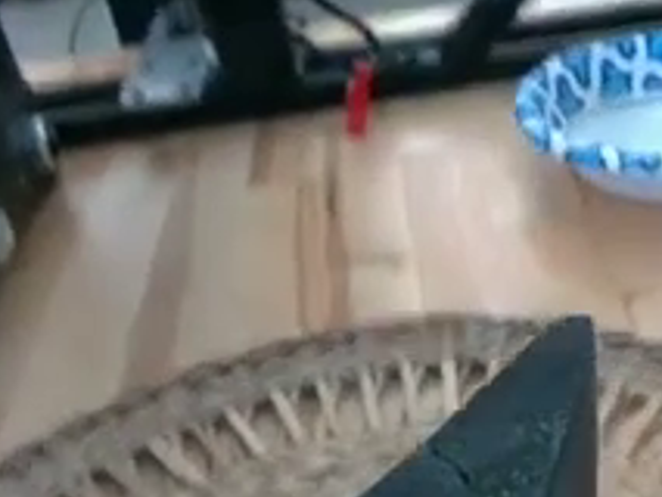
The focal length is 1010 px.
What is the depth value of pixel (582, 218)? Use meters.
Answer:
Looking through the camera, pixel (582, 218) is about 0.507 m away.
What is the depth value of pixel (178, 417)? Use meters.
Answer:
Looking through the camera, pixel (178, 417) is about 0.426 m away.
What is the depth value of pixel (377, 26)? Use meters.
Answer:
Looking through the camera, pixel (377, 26) is about 0.768 m away.
